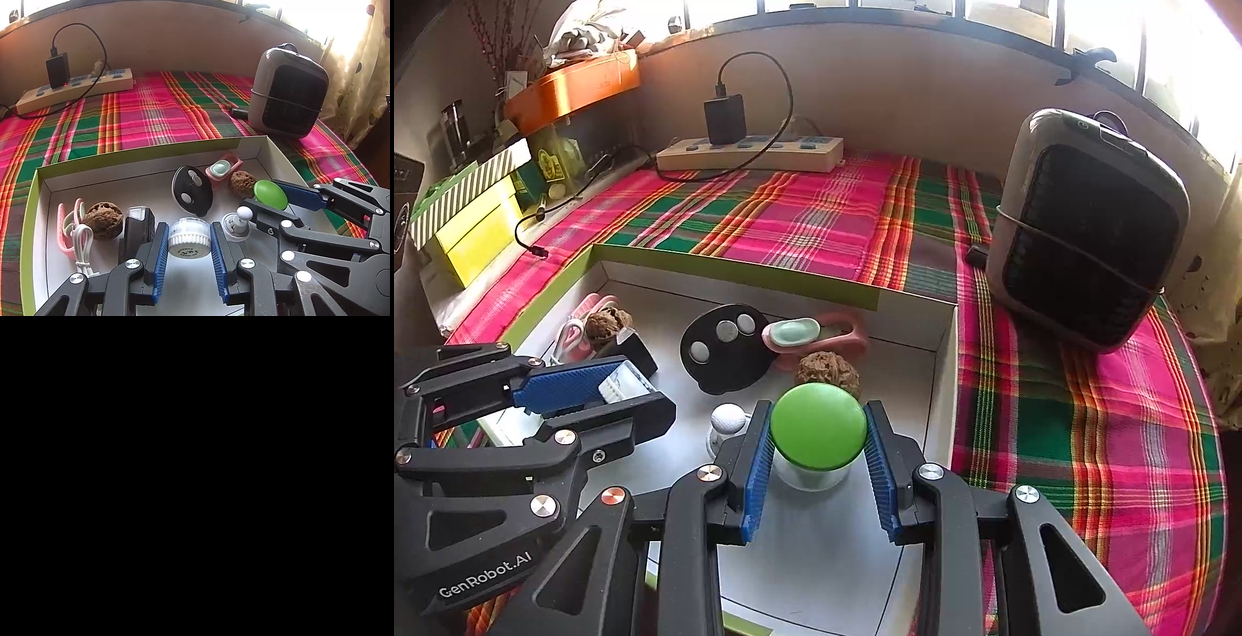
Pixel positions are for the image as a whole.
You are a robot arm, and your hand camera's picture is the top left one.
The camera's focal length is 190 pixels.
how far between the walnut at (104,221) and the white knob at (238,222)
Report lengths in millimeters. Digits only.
98

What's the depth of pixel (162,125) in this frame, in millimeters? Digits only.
252

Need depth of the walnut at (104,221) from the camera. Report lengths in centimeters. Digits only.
11.3

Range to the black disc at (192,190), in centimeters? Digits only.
15.1

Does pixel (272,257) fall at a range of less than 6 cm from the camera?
No.

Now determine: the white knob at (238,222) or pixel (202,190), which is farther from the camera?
pixel (202,190)

